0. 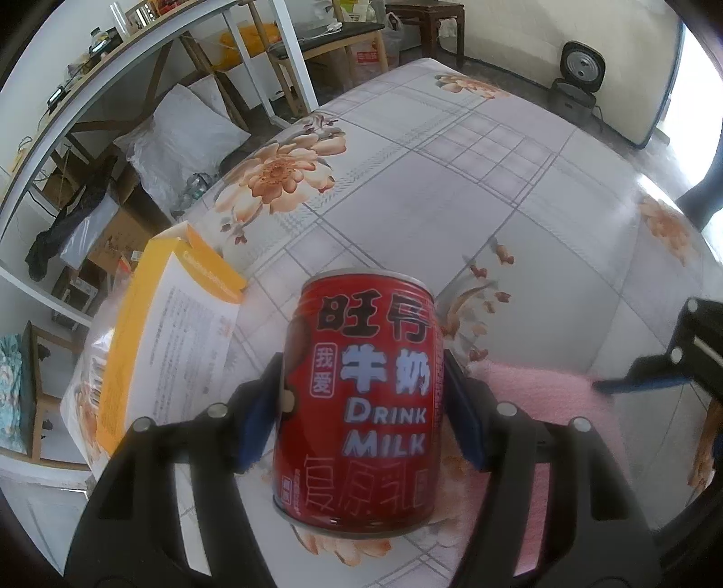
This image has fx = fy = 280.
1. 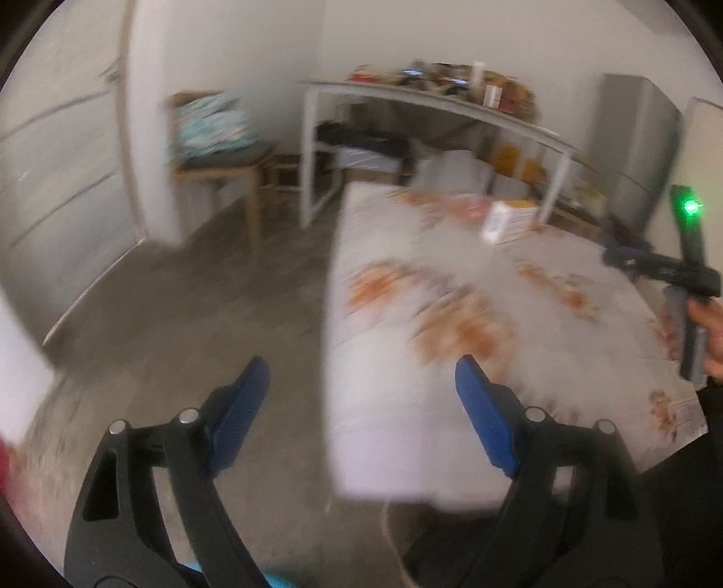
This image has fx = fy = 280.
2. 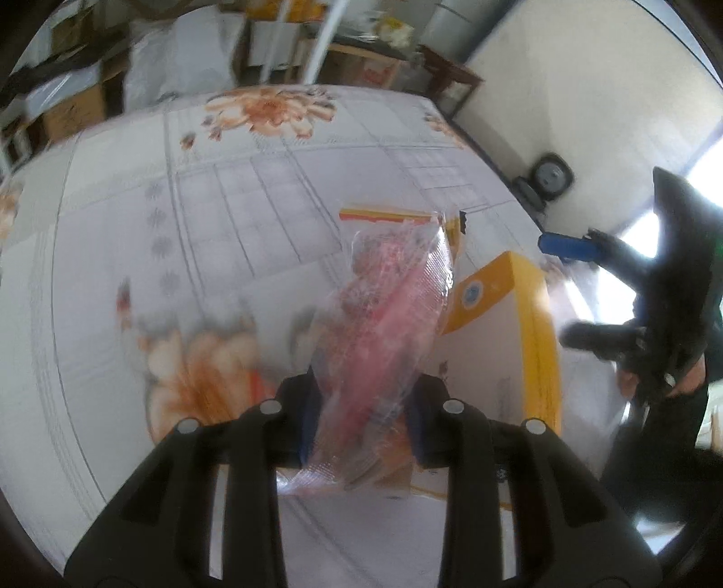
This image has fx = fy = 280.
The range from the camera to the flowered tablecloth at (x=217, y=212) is six inches.
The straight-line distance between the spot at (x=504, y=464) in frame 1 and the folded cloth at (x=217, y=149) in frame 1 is fifty inches.
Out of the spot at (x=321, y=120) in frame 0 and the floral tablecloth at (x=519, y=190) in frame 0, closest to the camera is the floral tablecloth at (x=519, y=190) in frame 0.
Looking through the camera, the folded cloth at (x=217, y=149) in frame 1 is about thirty-seven inches away.
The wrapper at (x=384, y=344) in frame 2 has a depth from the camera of four inches.
